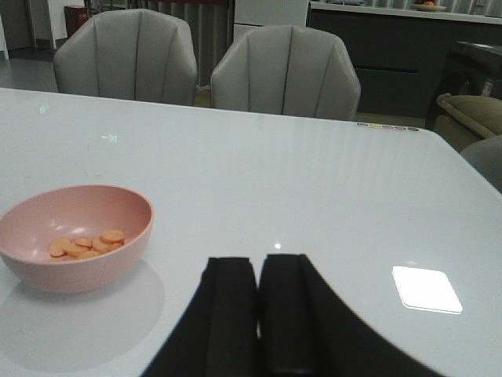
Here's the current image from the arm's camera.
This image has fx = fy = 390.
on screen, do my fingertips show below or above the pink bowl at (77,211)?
The fingertips appear below the pink bowl at (77,211) in the image.
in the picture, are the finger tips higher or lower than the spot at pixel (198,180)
In the picture, the finger tips appear lower than the spot at pixel (198,180).
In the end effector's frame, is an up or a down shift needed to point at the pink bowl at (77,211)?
You'd move down.
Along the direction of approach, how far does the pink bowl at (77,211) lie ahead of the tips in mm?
Estimated 272 mm.
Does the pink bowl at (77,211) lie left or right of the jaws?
Should be left.
